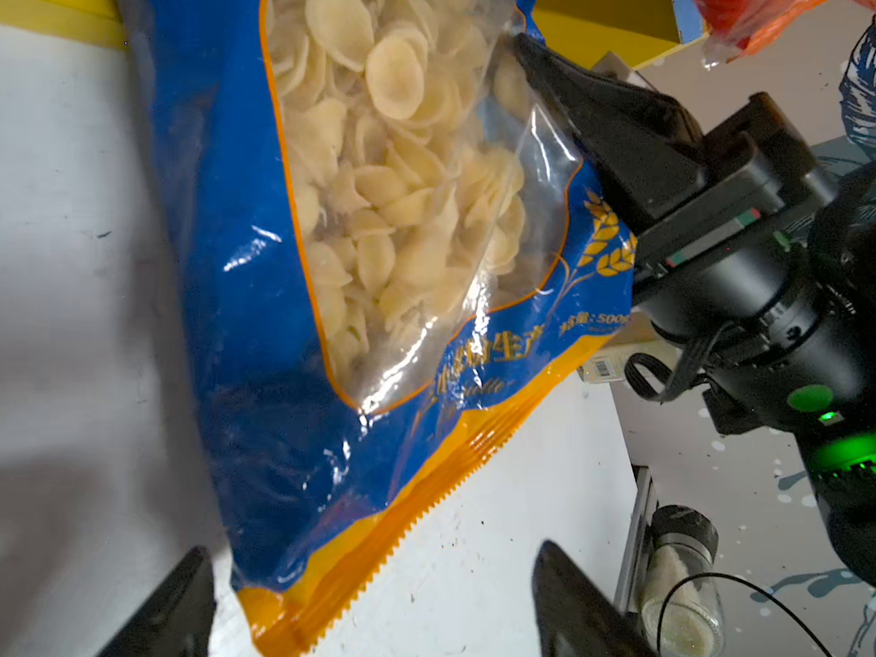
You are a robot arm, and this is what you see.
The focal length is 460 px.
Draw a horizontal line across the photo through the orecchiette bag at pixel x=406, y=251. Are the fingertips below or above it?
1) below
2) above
1
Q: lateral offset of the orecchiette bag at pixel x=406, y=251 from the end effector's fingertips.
0.01m to the right
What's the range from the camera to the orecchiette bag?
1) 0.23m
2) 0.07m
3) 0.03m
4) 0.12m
4
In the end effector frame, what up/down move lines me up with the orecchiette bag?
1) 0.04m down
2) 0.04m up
2
